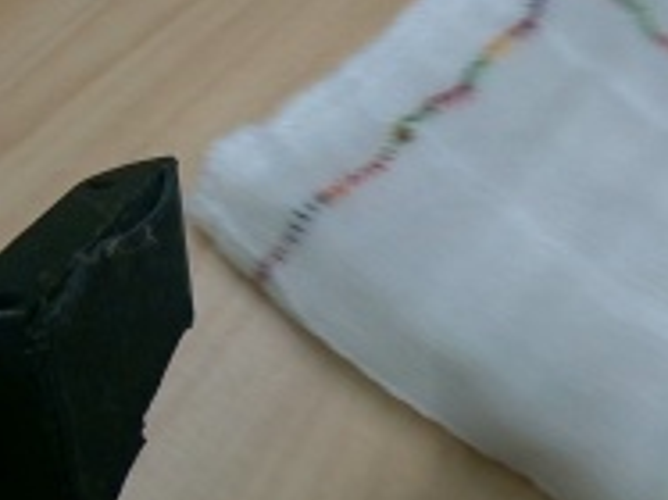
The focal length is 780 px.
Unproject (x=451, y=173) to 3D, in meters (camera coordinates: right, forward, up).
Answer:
(0.029, 0.188, 0.019)

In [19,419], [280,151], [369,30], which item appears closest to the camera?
[19,419]

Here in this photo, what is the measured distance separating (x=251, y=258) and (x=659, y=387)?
3.74 inches

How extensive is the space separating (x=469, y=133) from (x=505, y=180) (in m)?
0.016

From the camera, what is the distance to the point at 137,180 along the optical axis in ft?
0.315

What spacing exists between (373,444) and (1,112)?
132 millimetres

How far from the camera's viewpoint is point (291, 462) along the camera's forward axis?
0.532 feet

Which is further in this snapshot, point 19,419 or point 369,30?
point 369,30

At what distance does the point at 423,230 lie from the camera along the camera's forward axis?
0.182 meters

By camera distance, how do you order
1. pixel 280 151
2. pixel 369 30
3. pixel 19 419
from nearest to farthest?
pixel 19 419 → pixel 280 151 → pixel 369 30

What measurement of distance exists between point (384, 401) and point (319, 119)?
74 mm

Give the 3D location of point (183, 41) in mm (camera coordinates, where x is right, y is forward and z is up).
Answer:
(-41, 219, 58)

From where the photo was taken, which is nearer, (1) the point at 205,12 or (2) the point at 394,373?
(2) the point at 394,373

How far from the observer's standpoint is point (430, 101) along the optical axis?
0.198 metres

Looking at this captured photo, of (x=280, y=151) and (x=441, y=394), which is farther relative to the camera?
(x=280, y=151)

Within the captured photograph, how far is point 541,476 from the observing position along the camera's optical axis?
0.509 feet

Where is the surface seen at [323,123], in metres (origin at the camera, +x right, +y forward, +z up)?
(-0.002, 0.197, 0.032)

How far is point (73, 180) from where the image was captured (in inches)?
7.88

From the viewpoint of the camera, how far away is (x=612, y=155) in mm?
187

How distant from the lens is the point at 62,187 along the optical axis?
200 millimetres

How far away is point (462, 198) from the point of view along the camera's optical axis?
0.185 meters

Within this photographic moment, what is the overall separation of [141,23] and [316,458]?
0.133m

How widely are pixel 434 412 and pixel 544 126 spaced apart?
0.258 feet
